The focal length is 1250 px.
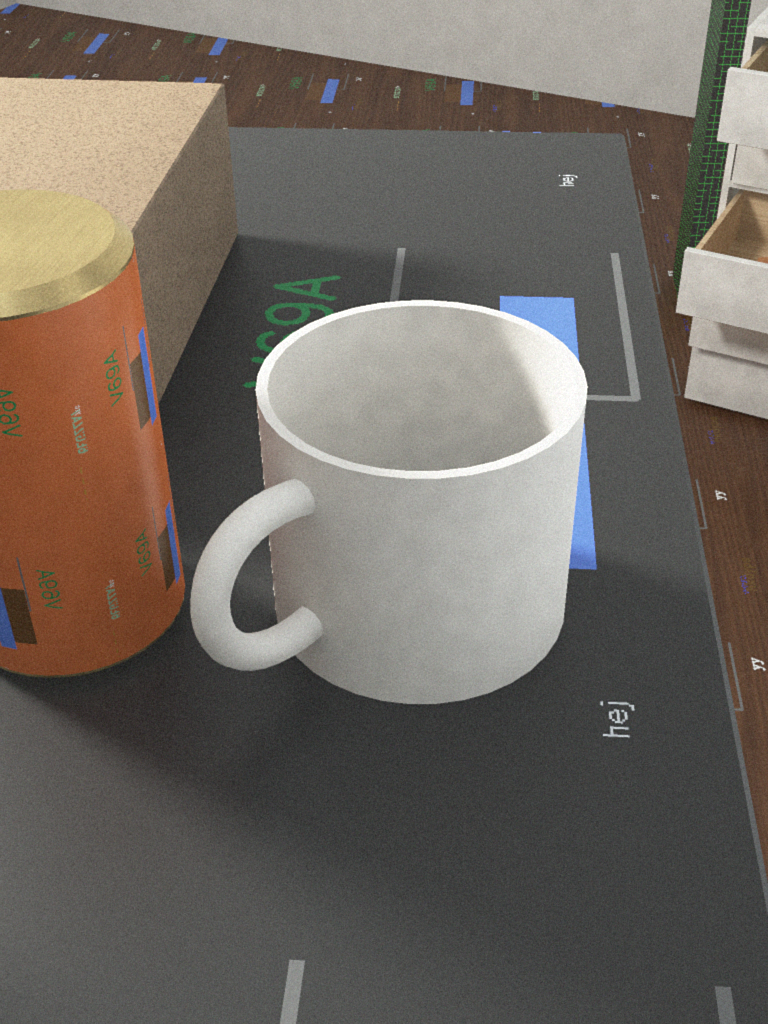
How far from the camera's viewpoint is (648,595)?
382 mm

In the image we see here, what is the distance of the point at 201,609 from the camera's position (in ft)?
1.01

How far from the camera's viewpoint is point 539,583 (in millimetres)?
338

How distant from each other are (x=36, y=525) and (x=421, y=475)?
100mm

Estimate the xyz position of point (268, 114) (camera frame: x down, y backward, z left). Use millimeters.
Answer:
(-971, -3058, 282)

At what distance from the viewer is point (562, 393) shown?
0.35 metres

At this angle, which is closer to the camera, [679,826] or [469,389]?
[679,826]

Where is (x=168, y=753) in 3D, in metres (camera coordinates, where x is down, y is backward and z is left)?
(0.065, -0.335, 0.058)

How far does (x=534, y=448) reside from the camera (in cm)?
30.9

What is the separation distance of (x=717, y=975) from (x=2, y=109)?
1.400ft

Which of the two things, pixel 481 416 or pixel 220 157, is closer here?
pixel 481 416

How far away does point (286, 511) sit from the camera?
0.31 metres

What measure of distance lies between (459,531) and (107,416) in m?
0.09

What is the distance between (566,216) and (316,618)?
1.047ft

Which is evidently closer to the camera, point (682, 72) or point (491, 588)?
point (491, 588)

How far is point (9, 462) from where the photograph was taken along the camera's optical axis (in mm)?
306

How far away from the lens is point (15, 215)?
1.034 ft
